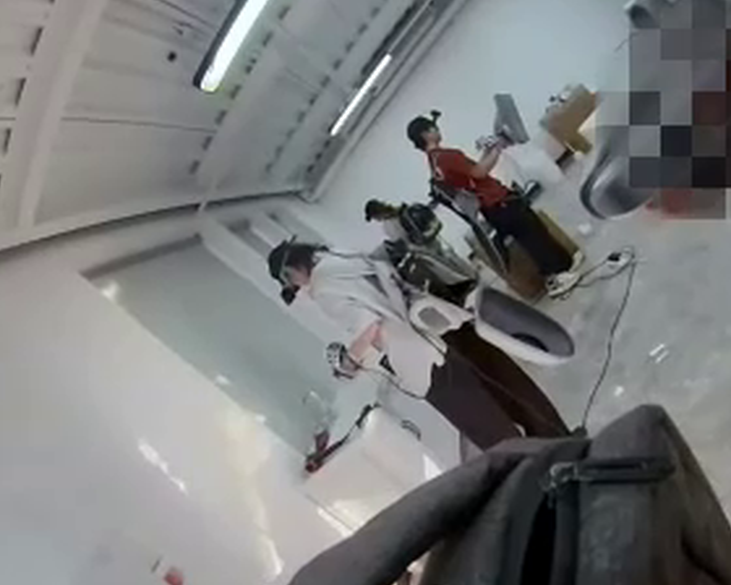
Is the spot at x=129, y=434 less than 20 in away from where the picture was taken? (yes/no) No.
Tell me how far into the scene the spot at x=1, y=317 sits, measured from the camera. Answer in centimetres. Around 125.7 cm.
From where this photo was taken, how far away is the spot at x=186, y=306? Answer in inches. Around 94.2 in.
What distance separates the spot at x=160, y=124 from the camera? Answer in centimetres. Around 237.0 cm.
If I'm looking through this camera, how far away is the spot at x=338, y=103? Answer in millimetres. Around 4571 mm.
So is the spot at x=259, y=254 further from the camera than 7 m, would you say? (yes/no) No.
